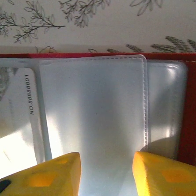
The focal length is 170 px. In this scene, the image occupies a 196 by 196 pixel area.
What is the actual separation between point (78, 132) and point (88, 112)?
0.048 ft

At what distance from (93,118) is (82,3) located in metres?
0.061

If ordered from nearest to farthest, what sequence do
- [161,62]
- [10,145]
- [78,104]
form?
[161,62]
[78,104]
[10,145]

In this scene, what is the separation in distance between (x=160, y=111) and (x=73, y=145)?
5.4 cm

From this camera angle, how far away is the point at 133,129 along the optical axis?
0.085 meters

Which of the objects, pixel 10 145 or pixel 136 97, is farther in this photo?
pixel 10 145

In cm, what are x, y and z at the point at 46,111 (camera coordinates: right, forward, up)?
(-3.0, 10.4, -0.8)

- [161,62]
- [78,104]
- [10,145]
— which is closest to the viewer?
[161,62]

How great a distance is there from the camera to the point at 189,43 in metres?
0.072

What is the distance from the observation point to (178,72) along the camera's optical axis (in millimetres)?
70

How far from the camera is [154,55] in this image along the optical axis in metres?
0.077

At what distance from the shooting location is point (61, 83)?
94mm

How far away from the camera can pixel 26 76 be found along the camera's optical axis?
0.331 feet

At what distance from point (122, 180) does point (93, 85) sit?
55 millimetres

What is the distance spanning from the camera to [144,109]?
0.261 ft

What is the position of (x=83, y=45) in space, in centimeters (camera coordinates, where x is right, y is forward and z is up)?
(-0.8, 9.4, 2.9)

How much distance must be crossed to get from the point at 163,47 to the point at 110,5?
0.109ft

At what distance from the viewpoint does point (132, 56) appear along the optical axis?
0.250 ft

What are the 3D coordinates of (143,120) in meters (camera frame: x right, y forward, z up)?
(0.022, 0.081, -0.011)

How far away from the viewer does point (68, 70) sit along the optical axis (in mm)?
90

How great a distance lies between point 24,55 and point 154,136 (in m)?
0.088

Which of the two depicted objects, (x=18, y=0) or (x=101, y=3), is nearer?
(x=101, y=3)

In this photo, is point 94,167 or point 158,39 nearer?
point 158,39
